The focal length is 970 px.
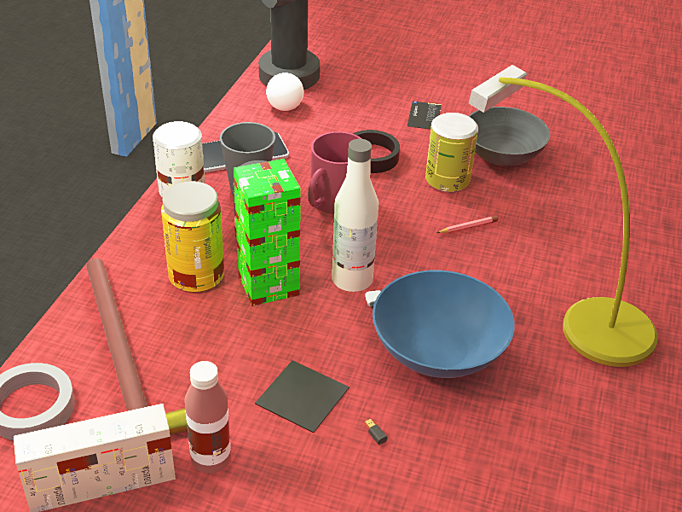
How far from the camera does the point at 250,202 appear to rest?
1.238 m

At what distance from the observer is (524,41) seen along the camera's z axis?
1.974 m

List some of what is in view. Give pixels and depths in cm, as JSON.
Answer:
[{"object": "jar", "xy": [193, 236], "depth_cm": 130.1}, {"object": "bowl", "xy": [509, 136], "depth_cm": 168.8}, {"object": "card", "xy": [423, 114], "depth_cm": 174.8}]

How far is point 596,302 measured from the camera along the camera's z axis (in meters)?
1.360

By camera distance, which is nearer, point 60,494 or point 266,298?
point 60,494

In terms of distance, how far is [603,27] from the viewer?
2.032 meters

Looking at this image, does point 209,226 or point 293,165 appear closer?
point 209,226

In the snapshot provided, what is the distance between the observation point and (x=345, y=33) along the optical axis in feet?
6.470

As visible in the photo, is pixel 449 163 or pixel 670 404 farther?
pixel 449 163

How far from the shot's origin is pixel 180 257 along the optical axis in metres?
1.327

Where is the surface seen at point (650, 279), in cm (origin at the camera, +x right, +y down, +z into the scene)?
(45.6, 3.5, 142.9)

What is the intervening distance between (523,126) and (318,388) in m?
0.683

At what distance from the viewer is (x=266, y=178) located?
126.5 cm

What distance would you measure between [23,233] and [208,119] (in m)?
1.277

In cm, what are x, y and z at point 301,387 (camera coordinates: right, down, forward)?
(-5.1, 16.9, 124.2)

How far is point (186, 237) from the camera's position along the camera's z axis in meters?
1.302

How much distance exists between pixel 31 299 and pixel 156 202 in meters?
1.193

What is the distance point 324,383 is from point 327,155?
0.439m
